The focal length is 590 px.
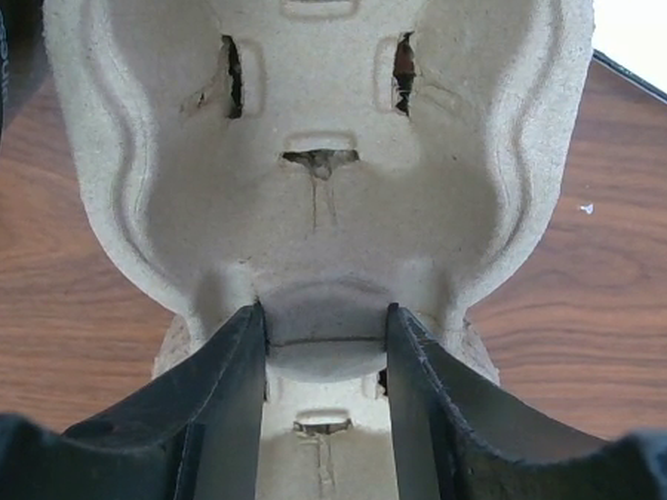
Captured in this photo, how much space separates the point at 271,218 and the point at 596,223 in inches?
5.23

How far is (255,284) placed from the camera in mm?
146

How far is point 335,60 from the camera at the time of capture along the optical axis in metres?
0.151

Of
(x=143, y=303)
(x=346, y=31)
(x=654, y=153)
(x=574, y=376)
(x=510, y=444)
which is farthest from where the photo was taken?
(x=574, y=376)

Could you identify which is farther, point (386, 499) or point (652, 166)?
point (652, 166)

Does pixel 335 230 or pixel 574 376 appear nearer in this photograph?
pixel 335 230

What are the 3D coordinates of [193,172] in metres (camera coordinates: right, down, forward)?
(-0.035, -0.019, 0.145)

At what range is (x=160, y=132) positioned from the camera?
0.125m

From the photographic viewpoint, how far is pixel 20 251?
213mm

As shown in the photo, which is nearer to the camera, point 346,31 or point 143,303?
point 346,31

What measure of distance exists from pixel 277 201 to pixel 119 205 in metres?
0.044

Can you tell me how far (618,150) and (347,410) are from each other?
0.130 m

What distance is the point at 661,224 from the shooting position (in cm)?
22.1

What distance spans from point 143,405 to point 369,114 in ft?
0.337

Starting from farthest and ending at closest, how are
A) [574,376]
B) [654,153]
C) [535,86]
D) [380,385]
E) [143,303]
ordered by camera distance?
[574,376], [143,303], [654,153], [380,385], [535,86]

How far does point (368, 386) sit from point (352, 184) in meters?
0.060

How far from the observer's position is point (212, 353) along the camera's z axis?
0.106 m

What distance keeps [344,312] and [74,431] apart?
0.083m

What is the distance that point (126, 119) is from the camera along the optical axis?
4.65 inches

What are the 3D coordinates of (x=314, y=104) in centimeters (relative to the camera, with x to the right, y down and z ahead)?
(-0.5, -3.9, 15.7)

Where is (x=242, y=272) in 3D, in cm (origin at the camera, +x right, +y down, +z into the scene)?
(-2.3, 0.6, 14.6)

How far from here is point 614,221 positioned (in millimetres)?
219

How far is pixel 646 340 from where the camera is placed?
251 mm
